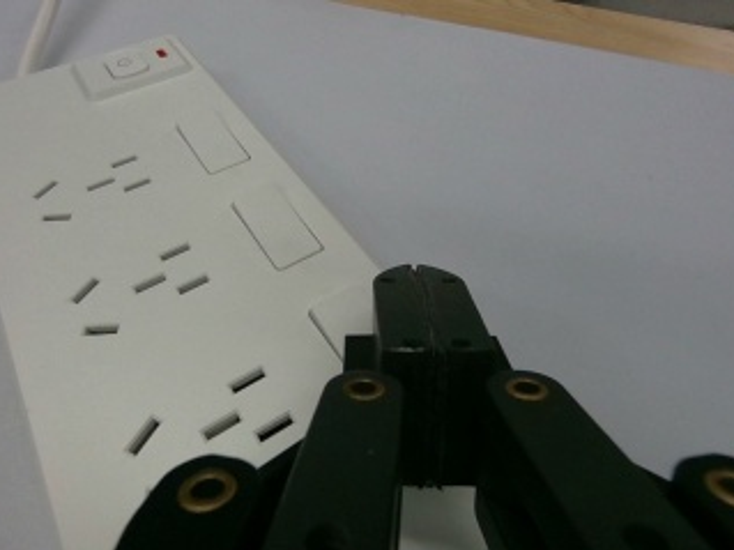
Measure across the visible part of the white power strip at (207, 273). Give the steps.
Actual size ≈ 8.6 cm
Edges: (5, 328), (349, 236)
Apparent size = sqrt((349 - 5)^2 + (328 - 236)^2) = 356 px
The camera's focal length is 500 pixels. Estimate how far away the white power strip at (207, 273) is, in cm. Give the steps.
Distance = focal length * actual size / apparent size = 500 * 8.6 / 356 = 12.1 cm
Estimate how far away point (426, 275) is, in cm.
10.6
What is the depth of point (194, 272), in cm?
12.7
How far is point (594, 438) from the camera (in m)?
0.060
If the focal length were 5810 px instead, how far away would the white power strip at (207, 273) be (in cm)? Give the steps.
Distance = focal length * actual size / apparent size = 5810 * 8.6 / 356 = 140.4 cm
